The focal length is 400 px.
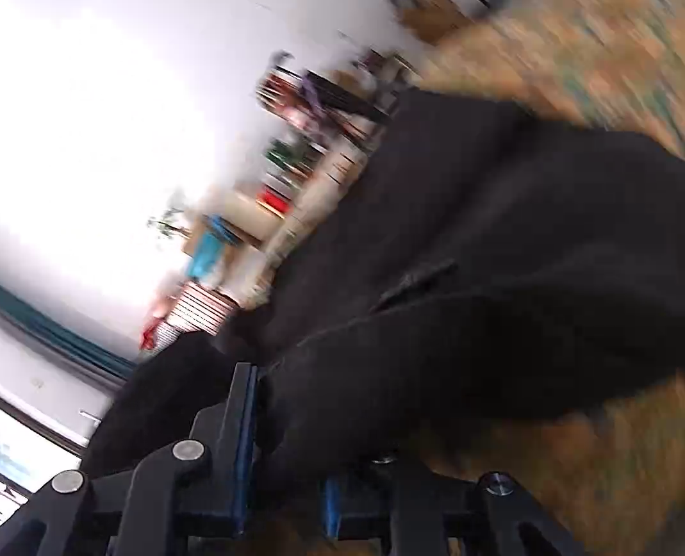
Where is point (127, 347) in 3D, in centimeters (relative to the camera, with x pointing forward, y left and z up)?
(303.3, 183.7, -62.2)

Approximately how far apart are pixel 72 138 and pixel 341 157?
1969 millimetres

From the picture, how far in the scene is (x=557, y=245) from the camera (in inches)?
7.36

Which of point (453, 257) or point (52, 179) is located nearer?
point (453, 257)

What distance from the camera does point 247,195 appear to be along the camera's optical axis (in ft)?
8.41

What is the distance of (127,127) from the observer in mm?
2356

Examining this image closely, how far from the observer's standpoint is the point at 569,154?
0.694 ft

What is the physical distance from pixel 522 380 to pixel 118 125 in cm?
295.4

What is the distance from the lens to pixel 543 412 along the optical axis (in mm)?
155

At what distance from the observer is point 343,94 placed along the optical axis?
6.816 ft

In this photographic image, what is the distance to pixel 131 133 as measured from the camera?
7.821 ft

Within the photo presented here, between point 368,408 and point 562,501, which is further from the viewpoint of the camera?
point 562,501

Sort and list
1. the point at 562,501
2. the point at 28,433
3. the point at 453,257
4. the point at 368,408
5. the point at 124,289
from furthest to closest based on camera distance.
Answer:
1. the point at 124,289
2. the point at 28,433
3. the point at 453,257
4. the point at 562,501
5. the point at 368,408

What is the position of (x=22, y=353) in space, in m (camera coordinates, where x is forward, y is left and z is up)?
(2.385, 2.541, -0.650)

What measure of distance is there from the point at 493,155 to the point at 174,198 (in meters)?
2.76

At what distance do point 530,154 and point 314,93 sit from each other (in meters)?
1.99

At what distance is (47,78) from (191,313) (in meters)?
2.14

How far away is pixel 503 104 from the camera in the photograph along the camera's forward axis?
11.33 inches

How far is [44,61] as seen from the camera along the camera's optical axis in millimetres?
1949

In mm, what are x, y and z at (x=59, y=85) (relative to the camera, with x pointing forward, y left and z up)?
(2067, 1993, 1414)

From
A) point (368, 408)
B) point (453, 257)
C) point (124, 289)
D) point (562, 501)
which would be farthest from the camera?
point (124, 289)

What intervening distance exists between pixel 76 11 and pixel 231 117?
4.919ft
